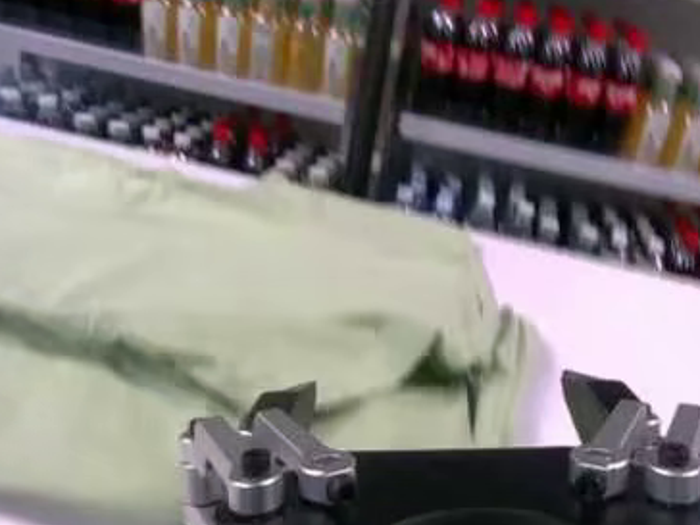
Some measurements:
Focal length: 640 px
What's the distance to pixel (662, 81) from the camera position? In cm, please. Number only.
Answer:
110.9
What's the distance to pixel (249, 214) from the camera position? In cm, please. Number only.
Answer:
49.9
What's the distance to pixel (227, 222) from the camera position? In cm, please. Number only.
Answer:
48.3
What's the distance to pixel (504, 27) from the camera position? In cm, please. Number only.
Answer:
115.8
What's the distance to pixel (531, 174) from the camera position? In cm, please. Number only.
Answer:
141.1
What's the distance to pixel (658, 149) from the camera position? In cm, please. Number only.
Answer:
114.7
